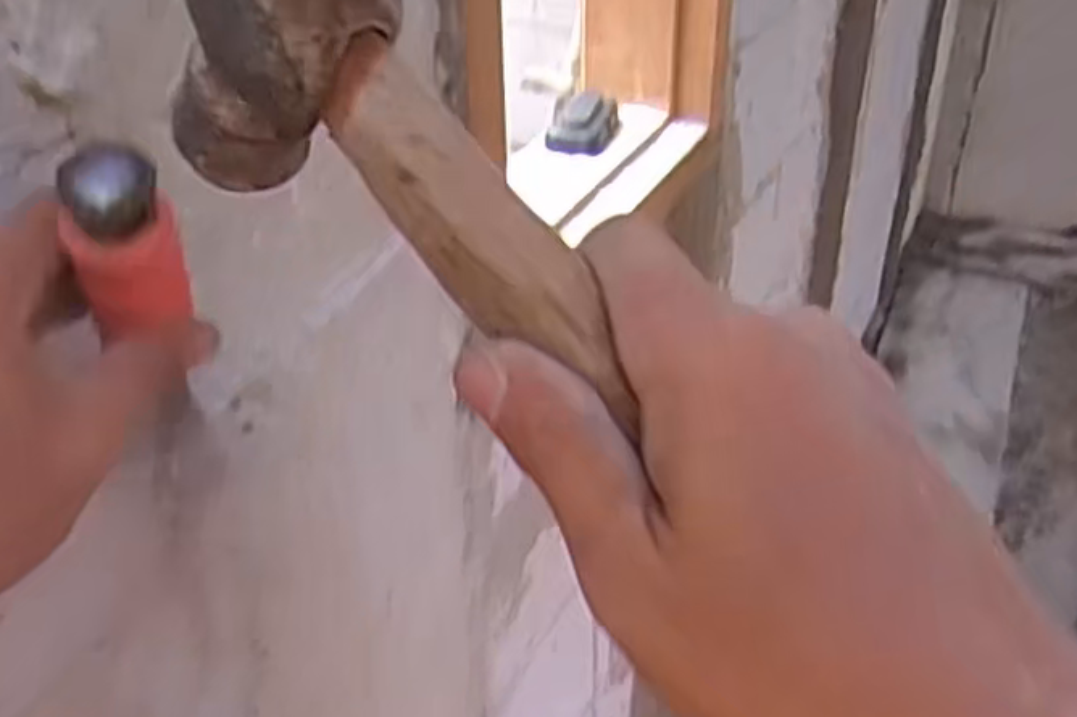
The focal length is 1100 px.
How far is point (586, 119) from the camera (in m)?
0.962
